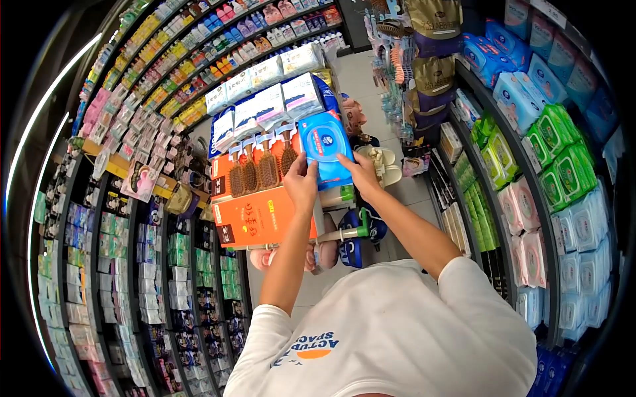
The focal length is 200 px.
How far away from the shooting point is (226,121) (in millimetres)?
622

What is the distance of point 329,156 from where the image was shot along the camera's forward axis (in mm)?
465

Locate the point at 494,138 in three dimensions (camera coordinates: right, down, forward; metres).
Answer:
(0.602, -0.227, 0.475)

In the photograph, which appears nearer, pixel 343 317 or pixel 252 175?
pixel 343 317

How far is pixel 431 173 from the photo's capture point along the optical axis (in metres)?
1.236

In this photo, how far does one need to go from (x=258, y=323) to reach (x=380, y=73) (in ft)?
3.963

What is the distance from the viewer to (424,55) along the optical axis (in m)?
0.432

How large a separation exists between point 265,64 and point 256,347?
800mm

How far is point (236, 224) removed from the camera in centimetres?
62.4

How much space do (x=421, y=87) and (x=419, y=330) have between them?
2.297 feet

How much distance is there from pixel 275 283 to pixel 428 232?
1.016 ft

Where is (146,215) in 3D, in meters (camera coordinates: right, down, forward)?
(-1.152, 0.080, 0.994)

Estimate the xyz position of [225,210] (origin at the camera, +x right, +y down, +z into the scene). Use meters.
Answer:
(-0.315, 0.021, 0.636)

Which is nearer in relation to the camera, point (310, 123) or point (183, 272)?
point (310, 123)

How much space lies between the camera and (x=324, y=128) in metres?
0.482

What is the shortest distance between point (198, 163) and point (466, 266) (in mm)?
1756

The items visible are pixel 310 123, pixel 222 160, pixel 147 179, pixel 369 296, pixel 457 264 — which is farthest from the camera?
pixel 147 179

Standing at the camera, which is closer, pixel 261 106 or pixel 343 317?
pixel 343 317

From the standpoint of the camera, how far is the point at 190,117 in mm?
2704

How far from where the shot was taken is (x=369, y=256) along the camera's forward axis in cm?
137.2

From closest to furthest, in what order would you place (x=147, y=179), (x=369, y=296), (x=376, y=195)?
(x=369, y=296) < (x=376, y=195) < (x=147, y=179)

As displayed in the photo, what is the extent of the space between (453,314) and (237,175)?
65.0 centimetres

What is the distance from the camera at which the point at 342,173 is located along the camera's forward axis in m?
0.456
